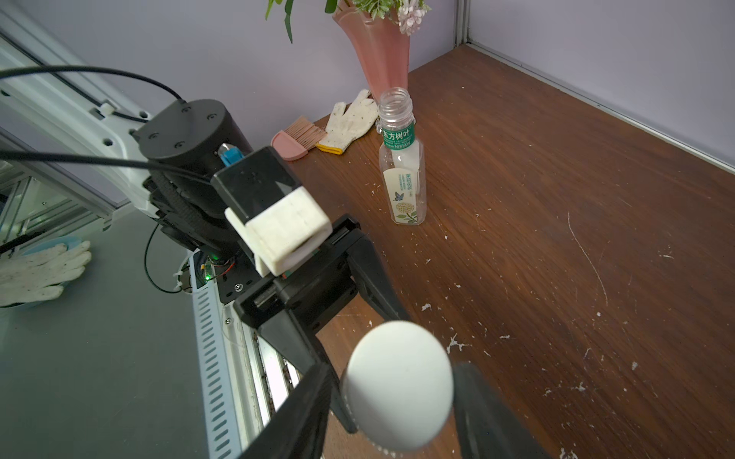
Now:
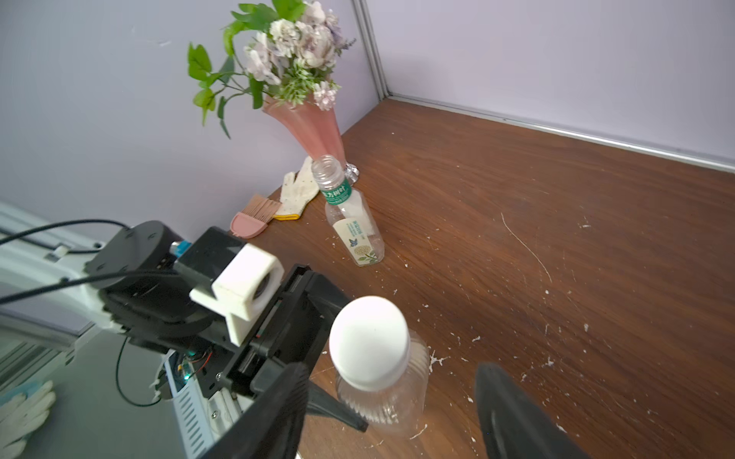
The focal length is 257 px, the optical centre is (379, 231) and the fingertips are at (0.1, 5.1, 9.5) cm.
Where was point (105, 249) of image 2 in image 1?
[153, 120]
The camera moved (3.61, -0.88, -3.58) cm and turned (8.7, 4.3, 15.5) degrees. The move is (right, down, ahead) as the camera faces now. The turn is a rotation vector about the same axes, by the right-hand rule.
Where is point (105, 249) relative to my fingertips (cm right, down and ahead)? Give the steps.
Same point in image 1: (153, 120)
Lens distortion: small, but non-square pixels can throw off triangulation
Depth by eye ≈ 21.7 cm
Right of the camera ≈ -23.3 cm
Down from the camera ≈ 1.4 cm
From the fingertips = (right, down, depth) − fingertips = (-23.3, 1.4, 21.7) − (0.1, 5.1, 9.5) = (-23.4, -3.7, 12.2) cm
If I closed now, would that point be between the fingertips? no
